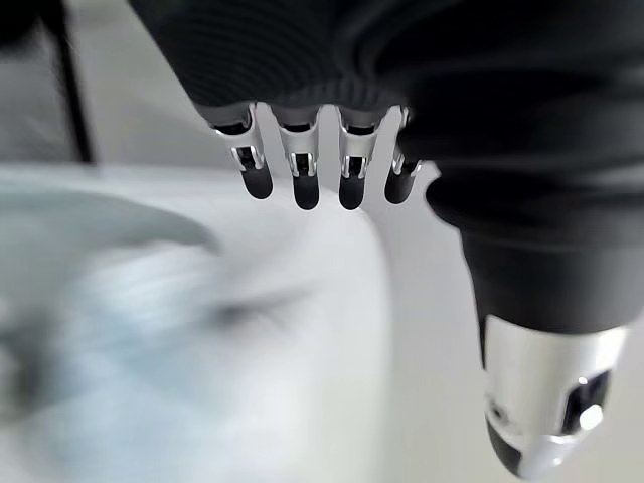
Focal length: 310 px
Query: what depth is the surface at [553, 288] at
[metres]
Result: 0.067m.
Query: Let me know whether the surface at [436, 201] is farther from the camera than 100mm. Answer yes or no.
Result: No.
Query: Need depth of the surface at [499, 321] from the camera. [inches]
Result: 3.2in.
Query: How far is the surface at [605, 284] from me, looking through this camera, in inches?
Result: 2.5in.
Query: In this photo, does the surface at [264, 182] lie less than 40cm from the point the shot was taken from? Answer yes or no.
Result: Yes.
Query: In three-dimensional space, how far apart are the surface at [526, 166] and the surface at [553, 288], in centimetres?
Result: 2.8cm.
